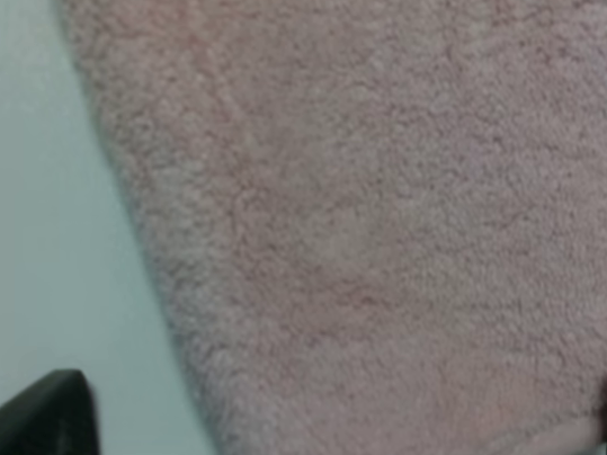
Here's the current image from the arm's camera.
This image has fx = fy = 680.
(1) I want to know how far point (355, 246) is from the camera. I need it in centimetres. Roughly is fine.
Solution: 11 cm from the camera.
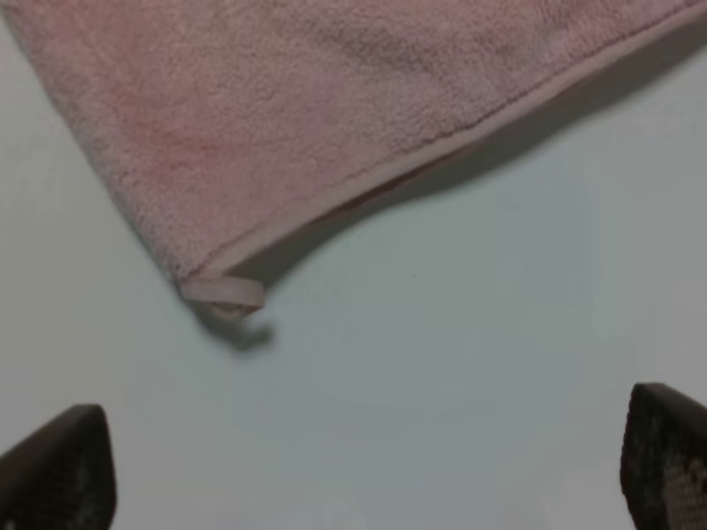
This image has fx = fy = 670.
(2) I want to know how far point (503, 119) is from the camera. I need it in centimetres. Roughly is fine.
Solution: 23 cm from the camera.
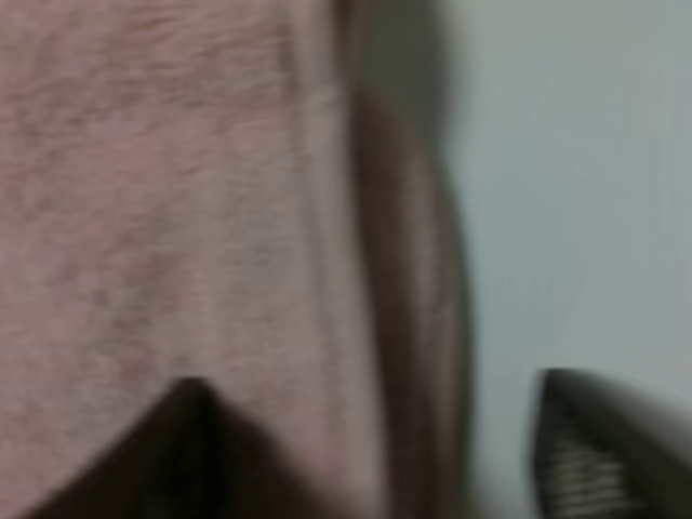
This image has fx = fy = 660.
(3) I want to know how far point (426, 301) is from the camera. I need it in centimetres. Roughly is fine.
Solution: 12 cm from the camera.
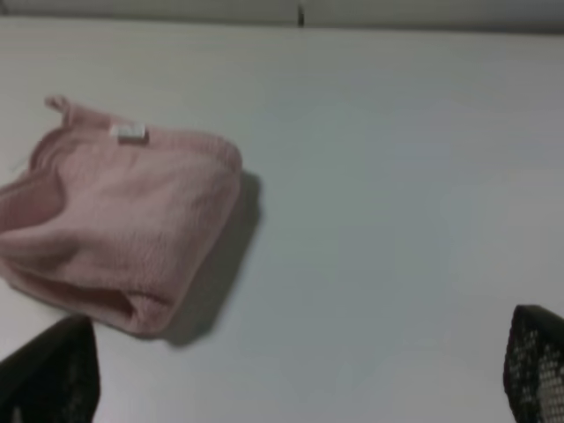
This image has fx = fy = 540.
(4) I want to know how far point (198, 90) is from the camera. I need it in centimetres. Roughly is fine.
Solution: 61 cm from the camera.
